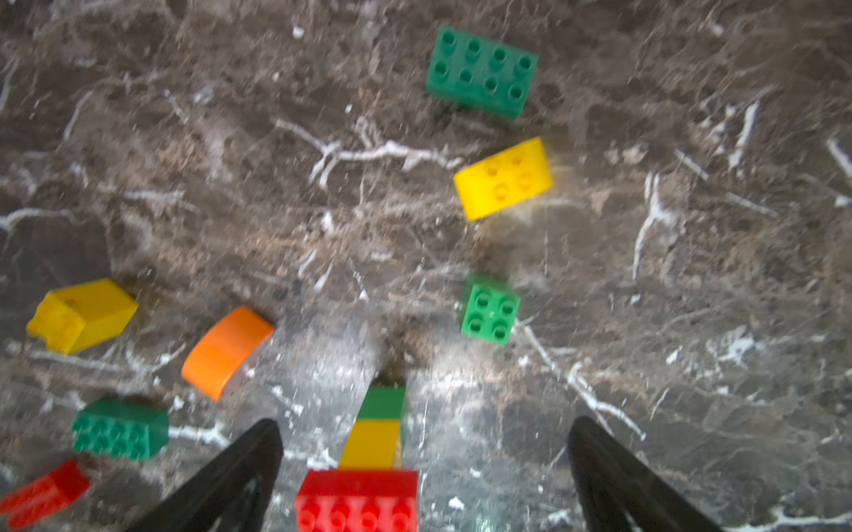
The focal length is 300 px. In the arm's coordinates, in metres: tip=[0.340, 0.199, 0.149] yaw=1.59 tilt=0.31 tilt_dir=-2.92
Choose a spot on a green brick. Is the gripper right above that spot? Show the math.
Green brick: at (480, 71)
Where the gripper would land: (438, 304)
Gap right in the image ≈ 0.025 m
Gap up in the image ≈ 0.146 m
Image right, in the arm's axes = (cos(yaw), sin(yaw)) = (cos(1.59), sin(1.59)) = (-0.019, 1.000)
Image up, in the arm's axes = (-sin(yaw), cos(yaw)) = (-1.000, -0.019)
Move = gap right × image right + gap up × image up = 0.025 × (-0.019, 1.000) + 0.146 × (-1.000, -0.019) = (-0.146, 0.022) m
Goal = tip + move = (0.340, 0.199) + (-0.146, 0.022) = (0.194, 0.221) m
Distance to move = √((-0.146)² + 0.022²) = 0.148 m
Lined up (within 0.02 m)? 0.148 ≥ 0.02, so no
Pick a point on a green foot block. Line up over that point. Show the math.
Green foot block: at (120, 429)
Where the gripper would land: (438, 304)
Gap right in the image ≈ -0.257 m
Gap up in the image ≈ -0.100 m
Image right, in the arm's axes = (cos(yaw), sin(yaw)) = (cos(1.59), sin(1.59)) = (-0.019, 1.000)
Image up, in the arm's axes = (-sin(yaw), cos(yaw)) = (-1.000, -0.019)
Move = gap right × image right + gap up × image up = -0.257 × (-0.019, 1.000) + (-0.100) × (-1.000, -0.019) = (0.105, -0.255) m
Goal = tip + move = (0.340, 0.199) + (0.105, -0.255) = (0.445, -0.056) m
Distance to move = √(0.105² + (-0.255)²) = 0.276 m
Lined up before the move (within 0.02 m)? 0.276 ≥ 0.02, so no
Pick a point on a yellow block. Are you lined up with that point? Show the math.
Yellow block: at (507, 178)
Where the gripper would land: (438, 304)
Gap right in the image ≈ 0.045 m
Gap up in the image ≈ 0.086 m
Image right, in the arm's axes = (cos(yaw), sin(yaw)) = (cos(1.59), sin(1.59)) = (-0.019, 1.000)
Image up, in the arm's axes = (-sin(yaw), cos(yaw)) = (-1.000, -0.019)
Move = gap right × image right + gap up × image up = 0.045 × (-0.019, 1.000) + 0.086 × (-1.000, -0.019) = (-0.087, 0.043) m
Goal = tip + move = (0.340, 0.199) + (-0.087, 0.043) = (0.253, 0.242) m
Distance to move = √((-0.087)² + 0.043²) = 0.097 m
Lined up (within 0.02 m)? 0.097 ≥ 0.02, so no
